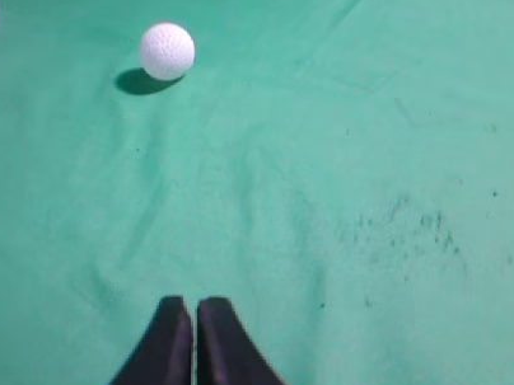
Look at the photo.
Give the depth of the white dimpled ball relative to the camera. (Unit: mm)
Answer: Around 438 mm.
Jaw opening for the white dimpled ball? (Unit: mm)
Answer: Around 38 mm.
